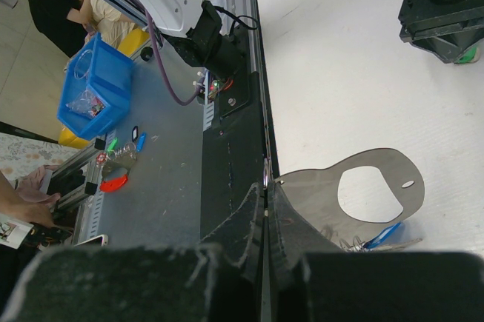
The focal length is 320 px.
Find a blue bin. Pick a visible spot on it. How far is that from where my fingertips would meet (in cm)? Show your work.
Where the fingertips would meet: at (266, 190), depth: about 14.9 cm
Blue bin: at (104, 75), depth: about 78.6 cm
Ahead = object depth - fingertip depth = 78.6 - 14.9 = 63.7 cm
Right of the fingertips: about -40.8 cm
Down from the fingertips: about -20.7 cm
Straight-line distance = sqrt(ahead^2 + right^2 + down^2) = sqrt(63.7^2 + (-40.8)^2 + (-20.7)^2) = 78.4 cm
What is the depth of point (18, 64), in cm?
224.2
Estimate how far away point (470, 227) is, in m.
0.28
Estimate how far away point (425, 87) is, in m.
0.35
